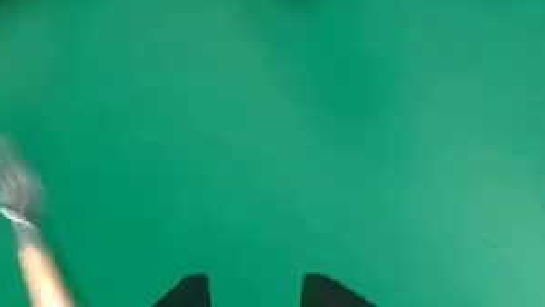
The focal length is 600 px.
(1) Depth reading at point (x=45, y=234)? A rough figure will do.
Solution: 0.36 meters
(2) Depth reading at point (x=533, y=221)? A rough figure will do.
Solution: 0.29 meters
(3) Depth reading at point (x=422, y=210)? A rough figure will do.
Solution: 0.30 meters
(4) Depth reading at point (x=429, y=175)? A rough figure will do.
Solution: 0.31 meters
(5) Depth reading at point (x=45, y=109)? A rough figure will do.
Solution: 0.41 meters
(6) Depth reading at point (x=429, y=74)? A rough figure will do.
Solution: 0.34 meters
(7) Tell me if point (x=150, y=181) is nearer to the camera than 0.1 meters. True or false?
Solution: False
